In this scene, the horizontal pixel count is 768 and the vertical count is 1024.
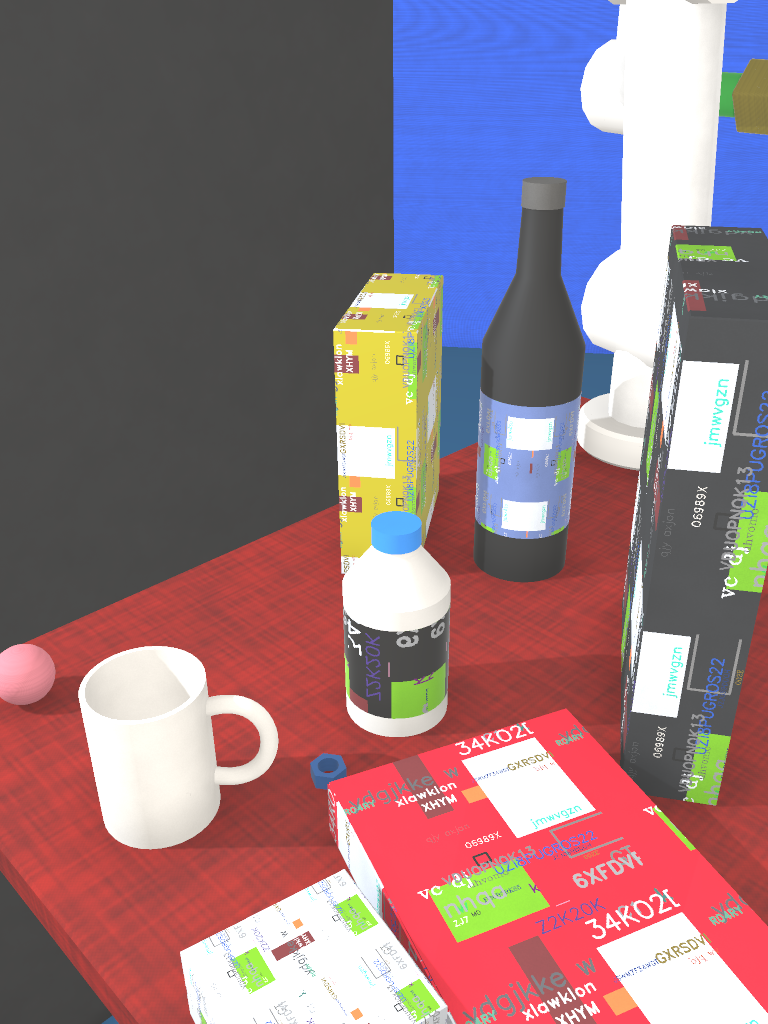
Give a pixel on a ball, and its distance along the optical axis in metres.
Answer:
[25, 674], 0.607 metres

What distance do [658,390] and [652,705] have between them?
186mm

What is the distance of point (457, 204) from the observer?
3.805 meters

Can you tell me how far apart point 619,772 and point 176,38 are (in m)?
0.833

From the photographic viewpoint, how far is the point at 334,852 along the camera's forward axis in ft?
1.695

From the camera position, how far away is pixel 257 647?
683mm

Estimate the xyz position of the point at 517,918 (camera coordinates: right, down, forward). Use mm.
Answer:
(62, 188, 437)

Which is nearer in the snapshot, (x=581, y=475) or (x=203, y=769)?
(x=203, y=769)

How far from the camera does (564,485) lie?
72.8 cm

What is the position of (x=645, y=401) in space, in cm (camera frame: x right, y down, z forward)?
(25.6, -10.8, 92.8)

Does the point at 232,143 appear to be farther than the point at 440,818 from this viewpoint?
Yes

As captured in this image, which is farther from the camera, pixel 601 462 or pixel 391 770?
pixel 601 462

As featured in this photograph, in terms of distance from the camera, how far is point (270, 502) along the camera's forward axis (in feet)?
4.153

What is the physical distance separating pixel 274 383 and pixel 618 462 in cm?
46.9

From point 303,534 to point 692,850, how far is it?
44.7cm

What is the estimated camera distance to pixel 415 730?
0.598 meters

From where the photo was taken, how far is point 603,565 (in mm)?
778

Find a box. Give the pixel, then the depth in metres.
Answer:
[388,405], 0.694 metres

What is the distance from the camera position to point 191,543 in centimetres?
119.3
